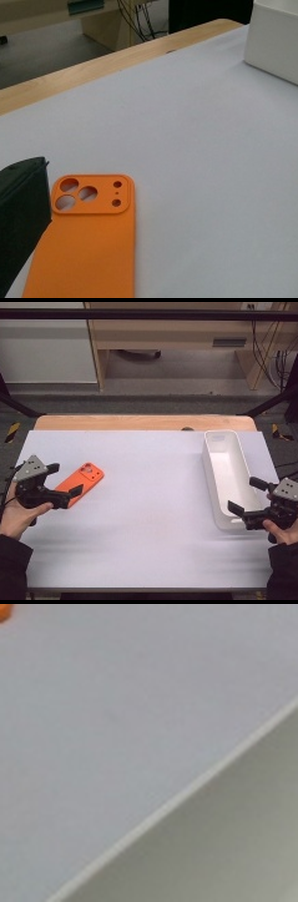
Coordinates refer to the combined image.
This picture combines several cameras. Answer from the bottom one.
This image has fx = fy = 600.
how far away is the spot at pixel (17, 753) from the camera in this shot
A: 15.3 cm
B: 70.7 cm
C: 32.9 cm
C
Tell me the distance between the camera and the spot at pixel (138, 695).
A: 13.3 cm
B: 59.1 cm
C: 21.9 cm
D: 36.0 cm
D
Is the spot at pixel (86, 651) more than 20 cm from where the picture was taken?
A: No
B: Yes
B
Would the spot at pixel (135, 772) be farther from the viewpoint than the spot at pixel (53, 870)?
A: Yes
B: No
A
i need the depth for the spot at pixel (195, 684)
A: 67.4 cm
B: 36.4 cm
B
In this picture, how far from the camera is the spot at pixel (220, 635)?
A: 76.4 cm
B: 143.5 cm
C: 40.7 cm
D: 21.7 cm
C
